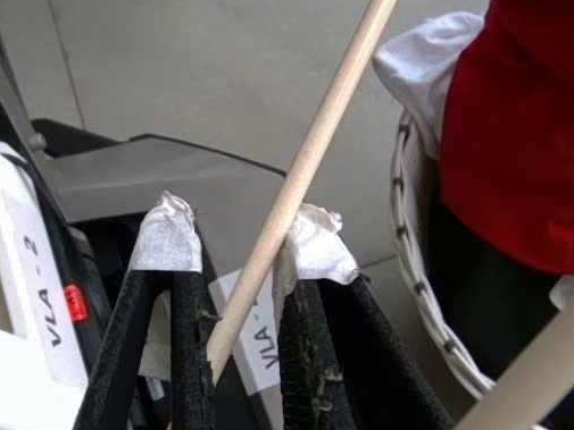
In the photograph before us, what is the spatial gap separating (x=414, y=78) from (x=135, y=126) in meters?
0.532

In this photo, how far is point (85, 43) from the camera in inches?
41.34

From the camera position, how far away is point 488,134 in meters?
0.524

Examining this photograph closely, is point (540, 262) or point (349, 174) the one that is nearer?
point (540, 262)

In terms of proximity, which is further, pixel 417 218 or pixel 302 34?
pixel 302 34

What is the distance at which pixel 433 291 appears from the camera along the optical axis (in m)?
0.559

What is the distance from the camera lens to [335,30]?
3.236ft

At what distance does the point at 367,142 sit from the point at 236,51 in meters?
0.224

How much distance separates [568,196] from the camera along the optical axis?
0.496 meters

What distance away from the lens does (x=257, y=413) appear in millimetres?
585

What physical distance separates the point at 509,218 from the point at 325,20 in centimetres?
54.3

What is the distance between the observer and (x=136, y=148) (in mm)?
700

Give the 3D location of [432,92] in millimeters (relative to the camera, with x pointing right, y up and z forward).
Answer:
(101, 86, 546)

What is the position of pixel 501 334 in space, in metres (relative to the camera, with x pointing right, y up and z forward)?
(0.146, -0.083, 0.529)

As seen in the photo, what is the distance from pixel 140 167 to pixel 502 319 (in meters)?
0.341

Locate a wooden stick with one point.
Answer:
(342,85)

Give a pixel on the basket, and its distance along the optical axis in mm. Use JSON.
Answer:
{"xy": [410, 217], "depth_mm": 551}

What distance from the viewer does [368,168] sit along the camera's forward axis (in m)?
0.910
